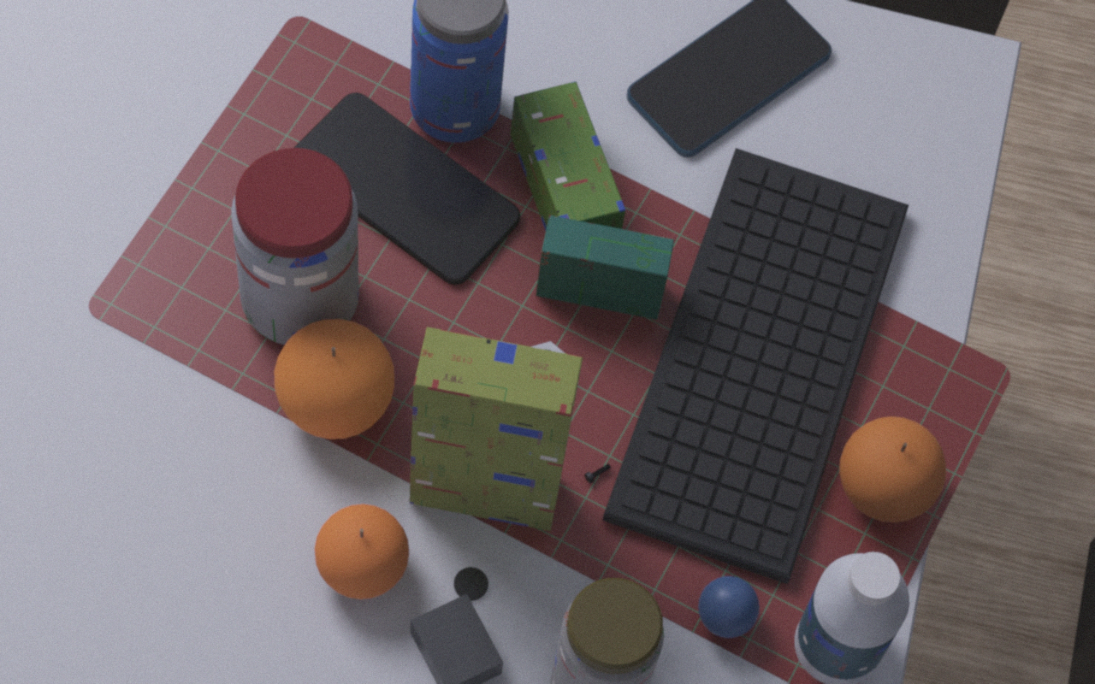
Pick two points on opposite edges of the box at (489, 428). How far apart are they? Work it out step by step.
Real size ≈ 9.6 cm
Endpoints: (412, 414), (567, 444)
Size in pixels = √((567 − 412)² + (444 − 414)²) = 158 px
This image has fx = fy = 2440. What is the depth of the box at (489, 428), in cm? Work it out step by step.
Distance = focal length × real size ÷ size in pixels = 2440 × 9.6 ÷ 158 = 148.3 cm
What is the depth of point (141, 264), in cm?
168.7
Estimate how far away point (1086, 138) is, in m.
2.817
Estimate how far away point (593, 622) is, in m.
1.458
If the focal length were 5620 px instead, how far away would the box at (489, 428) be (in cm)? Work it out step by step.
Distance = focal length × real size ÷ size in pixels = 5620 × 9.6 ÷ 158 = 341.5 cm
